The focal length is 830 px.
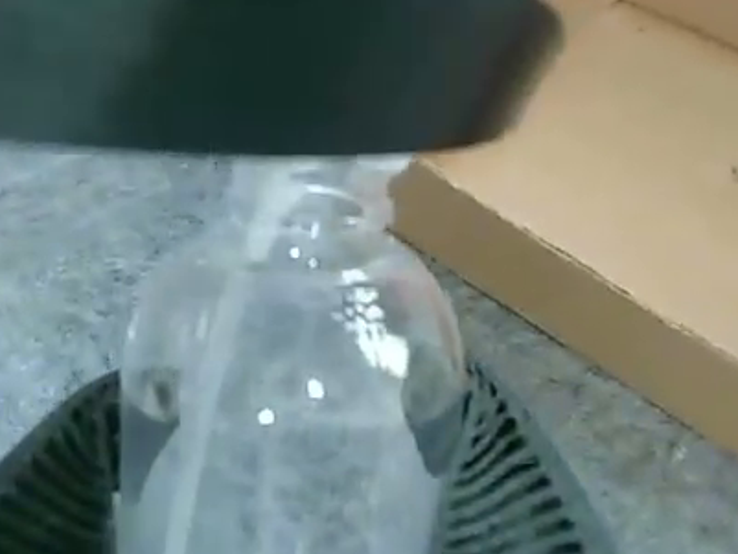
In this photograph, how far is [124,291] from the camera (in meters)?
0.236

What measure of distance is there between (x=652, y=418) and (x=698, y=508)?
0.024 meters

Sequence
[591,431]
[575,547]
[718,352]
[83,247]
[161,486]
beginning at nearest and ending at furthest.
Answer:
[575,547] < [161,486] < [718,352] < [591,431] < [83,247]

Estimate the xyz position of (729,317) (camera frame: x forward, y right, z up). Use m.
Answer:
(0.240, 0.100, -0.011)

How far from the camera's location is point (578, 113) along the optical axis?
0.282 metres

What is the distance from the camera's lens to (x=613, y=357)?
0.223 m

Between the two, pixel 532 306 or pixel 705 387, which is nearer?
pixel 705 387

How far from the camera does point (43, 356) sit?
22.3 cm

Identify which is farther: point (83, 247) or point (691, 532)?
point (83, 247)

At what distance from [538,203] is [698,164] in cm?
5.5

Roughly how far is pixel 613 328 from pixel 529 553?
131 millimetres

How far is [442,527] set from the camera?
0.319 ft

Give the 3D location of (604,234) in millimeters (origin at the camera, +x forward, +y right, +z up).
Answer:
(254, 71, 13)

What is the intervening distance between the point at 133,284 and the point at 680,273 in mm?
158

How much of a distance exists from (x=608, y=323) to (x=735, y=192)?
0.280 ft

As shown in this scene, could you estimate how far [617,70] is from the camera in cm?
29.4

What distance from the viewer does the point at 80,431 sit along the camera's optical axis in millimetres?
103

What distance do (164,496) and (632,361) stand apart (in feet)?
0.468

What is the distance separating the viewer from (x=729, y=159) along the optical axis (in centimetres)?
27.3

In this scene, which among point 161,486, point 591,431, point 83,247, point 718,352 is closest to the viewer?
point 161,486

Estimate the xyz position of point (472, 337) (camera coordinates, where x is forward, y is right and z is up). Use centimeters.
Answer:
(23.4, 2.8, -1.7)

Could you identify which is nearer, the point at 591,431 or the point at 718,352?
the point at 718,352

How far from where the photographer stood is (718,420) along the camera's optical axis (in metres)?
0.213
